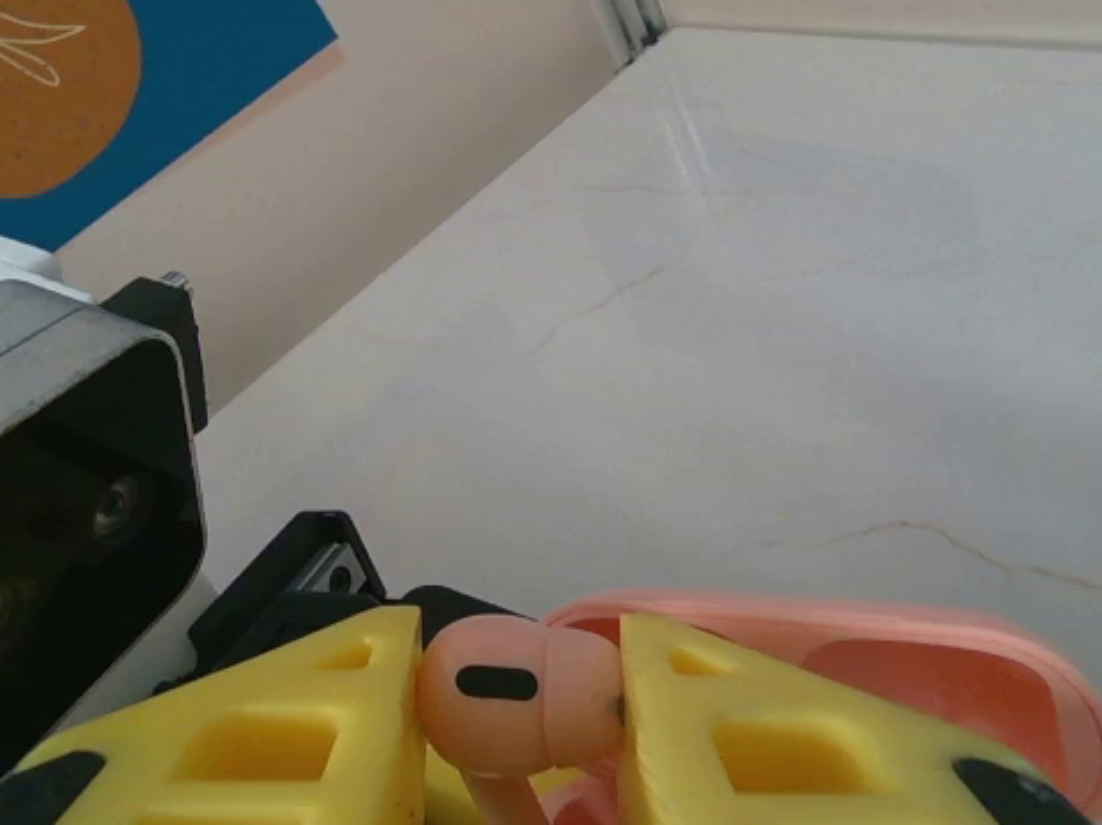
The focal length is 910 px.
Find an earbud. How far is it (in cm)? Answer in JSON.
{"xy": [519, 694], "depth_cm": 8.2}
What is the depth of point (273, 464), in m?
0.528
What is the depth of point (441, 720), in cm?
8.2
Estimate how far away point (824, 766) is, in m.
0.070
